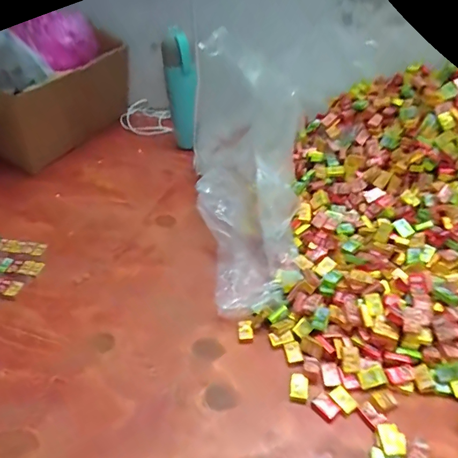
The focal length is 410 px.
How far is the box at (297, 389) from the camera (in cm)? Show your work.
Endpoints: (299, 373), (298, 402)
Real size ≈ 3.0 cm
Size in the image = √((299 − 298)² + (402 − 373)²) = 29 px
Distance = focal length × real size ÷ size in the image = 410 × 3.0 ÷ 29 = 42.4 cm
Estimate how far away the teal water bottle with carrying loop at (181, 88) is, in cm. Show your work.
Endpoints: (174, 26), (190, 149)
Real size ≈ 23.6 cm
Size in the image = √((190 − 174)² + (149 − 26)²) = 124 px
Distance = focal length × real size ÷ size in the image = 410 × 23.6 ÷ 124 = 78.0 cm
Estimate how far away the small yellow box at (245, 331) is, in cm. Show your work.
Endpoints: (245, 320), (245, 342)
Real size ≈ 2.5 cm
Size in the image = 342 − 320 = 22 px
Distance = focal length × real size ÷ size in the image = 410 × 2.5 ÷ 22 = 46.6 cm
